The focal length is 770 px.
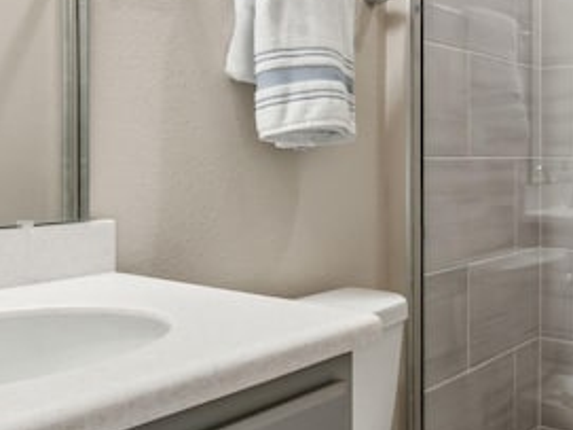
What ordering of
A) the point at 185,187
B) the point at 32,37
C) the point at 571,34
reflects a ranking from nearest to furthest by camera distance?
the point at 32,37 → the point at 185,187 → the point at 571,34

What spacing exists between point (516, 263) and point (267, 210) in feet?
2.36

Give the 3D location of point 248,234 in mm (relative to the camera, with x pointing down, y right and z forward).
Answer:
(34, -67, 1489)

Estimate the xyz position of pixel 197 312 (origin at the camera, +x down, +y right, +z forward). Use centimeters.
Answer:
(11, -10, 93)

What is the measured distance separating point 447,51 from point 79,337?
1165mm

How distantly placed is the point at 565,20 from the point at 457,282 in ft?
2.24

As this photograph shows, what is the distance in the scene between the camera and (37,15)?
3.78 ft

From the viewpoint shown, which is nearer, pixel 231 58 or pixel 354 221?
pixel 231 58

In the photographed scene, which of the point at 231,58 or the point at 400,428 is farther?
the point at 400,428

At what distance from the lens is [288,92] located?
1354 millimetres

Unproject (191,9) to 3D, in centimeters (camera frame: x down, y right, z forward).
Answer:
(-35, -16, 134)

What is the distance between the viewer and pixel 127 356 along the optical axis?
733mm

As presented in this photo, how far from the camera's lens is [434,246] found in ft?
6.09

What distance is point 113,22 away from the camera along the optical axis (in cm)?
123

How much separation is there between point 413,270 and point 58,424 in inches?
53.3

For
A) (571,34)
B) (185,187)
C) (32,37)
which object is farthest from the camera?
(571,34)

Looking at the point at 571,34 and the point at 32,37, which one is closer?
the point at 32,37

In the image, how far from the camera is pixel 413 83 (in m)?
1.83

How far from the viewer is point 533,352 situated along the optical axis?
6.25 ft

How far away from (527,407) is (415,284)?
1.41ft

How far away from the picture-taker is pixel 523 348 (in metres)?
1.91

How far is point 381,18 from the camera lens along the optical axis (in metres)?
1.79

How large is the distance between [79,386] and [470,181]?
135 cm
